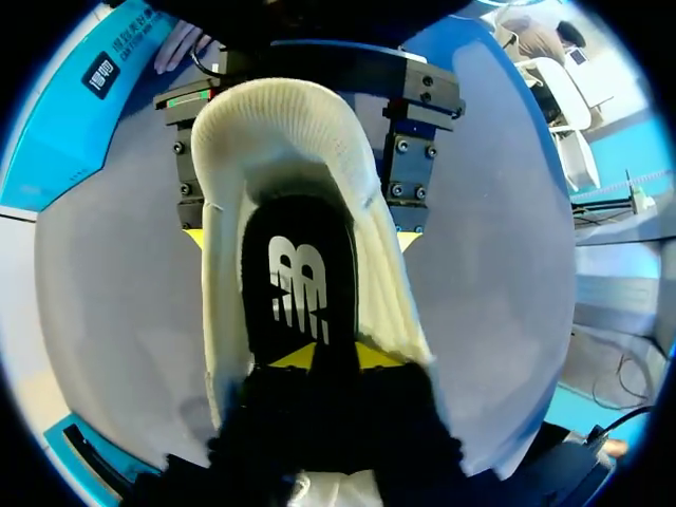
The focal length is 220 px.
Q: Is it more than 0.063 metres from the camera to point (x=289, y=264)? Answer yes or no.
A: yes
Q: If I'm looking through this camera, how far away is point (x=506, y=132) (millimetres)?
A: 180 millimetres
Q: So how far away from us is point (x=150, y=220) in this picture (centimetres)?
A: 14.0 centimetres
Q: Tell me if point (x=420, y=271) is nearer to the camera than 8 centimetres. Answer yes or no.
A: no
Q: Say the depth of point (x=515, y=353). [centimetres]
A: 17.4 centimetres
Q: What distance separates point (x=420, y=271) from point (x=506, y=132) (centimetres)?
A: 21.8 centimetres
